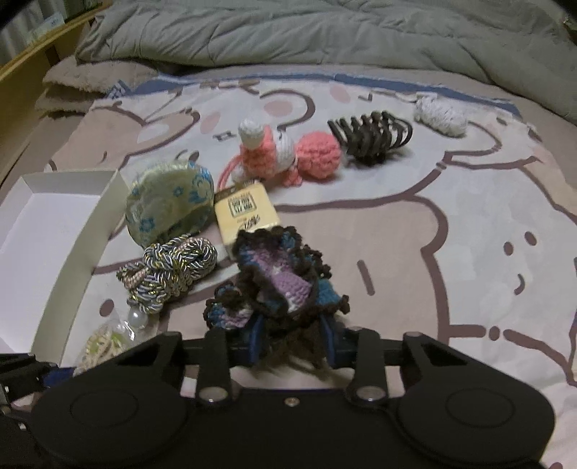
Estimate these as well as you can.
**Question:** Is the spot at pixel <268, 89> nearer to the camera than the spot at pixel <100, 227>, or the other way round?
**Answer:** the spot at pixel <100, 227>

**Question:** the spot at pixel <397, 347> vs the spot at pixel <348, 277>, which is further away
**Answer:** the spot at pixel <348, 277>

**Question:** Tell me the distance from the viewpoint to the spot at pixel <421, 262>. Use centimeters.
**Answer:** around 22.5 centimetres

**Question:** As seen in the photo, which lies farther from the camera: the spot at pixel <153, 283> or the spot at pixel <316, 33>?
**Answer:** the spot at pixel <316, 33>

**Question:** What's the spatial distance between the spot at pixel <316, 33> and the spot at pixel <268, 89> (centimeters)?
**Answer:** around 25.6 centimetres

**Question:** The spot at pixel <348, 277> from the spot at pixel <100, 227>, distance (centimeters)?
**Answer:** around 27.8 centimetres

